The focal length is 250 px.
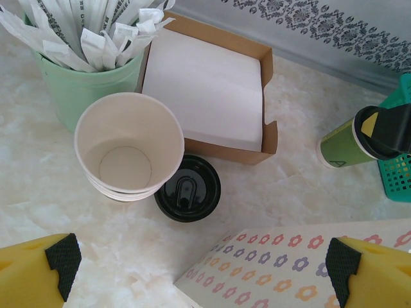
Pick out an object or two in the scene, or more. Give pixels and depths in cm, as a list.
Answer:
- cup [335, 146]: 43.4 cm
- flowered bag [289, 269]: 19.3 cm
- loose black lid [187, 187]: 35.4 cm
- napkin box [205, 90]: 41.0 cm

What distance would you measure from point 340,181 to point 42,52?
1.637 ft

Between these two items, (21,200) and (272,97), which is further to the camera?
(272,97)

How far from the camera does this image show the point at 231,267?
0.260 metres

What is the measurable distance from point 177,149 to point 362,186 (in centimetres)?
43.7

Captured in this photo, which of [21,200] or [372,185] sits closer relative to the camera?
[21,200]

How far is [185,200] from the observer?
0.346m

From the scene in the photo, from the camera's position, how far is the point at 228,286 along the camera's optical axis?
9.07 inches

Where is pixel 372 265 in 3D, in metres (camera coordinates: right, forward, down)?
(0.049, 0.071, 0.031)

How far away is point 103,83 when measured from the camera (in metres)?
0.231

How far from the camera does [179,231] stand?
1.160 ft

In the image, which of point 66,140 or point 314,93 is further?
point 314,93

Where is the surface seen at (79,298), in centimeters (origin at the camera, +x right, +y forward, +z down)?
(-14.2, 29.2, 16.7)

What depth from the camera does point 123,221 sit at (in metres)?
0.334

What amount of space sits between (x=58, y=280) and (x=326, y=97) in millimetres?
581

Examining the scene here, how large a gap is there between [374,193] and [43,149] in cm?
58.6

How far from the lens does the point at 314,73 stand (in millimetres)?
552

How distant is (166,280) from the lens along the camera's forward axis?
328 mm
